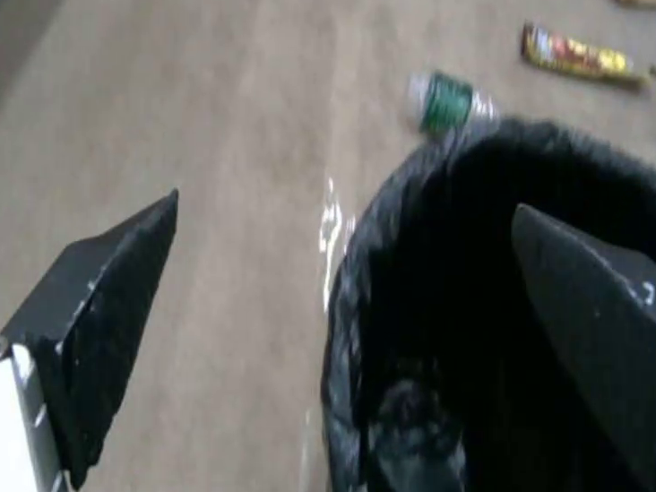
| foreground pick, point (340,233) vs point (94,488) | point (94,488) |
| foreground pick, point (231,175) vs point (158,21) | point (231,175) |
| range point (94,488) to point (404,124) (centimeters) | 50.9 |
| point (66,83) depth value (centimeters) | 59.8 |
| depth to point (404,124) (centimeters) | 64.3 |
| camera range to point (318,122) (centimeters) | 62.5 |
